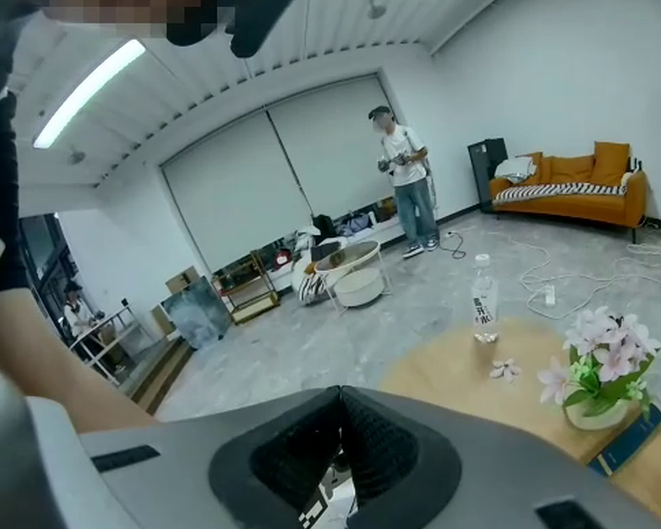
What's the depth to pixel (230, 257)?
Roughly 295 centimeters.
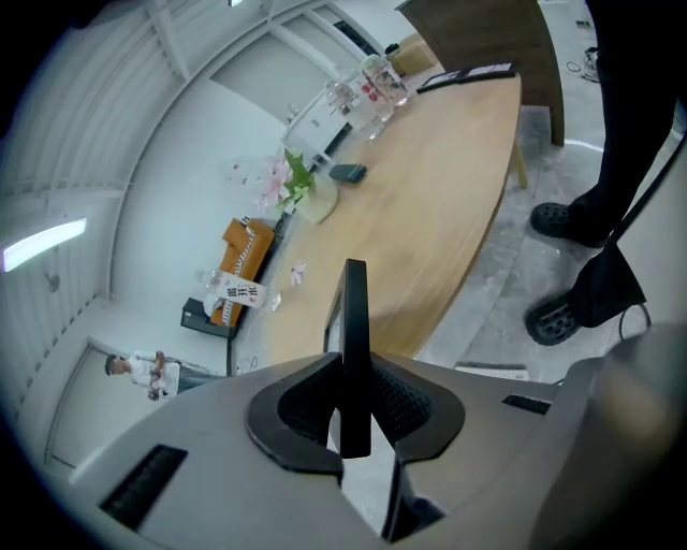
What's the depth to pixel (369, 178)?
Roughly 31 centimeters.
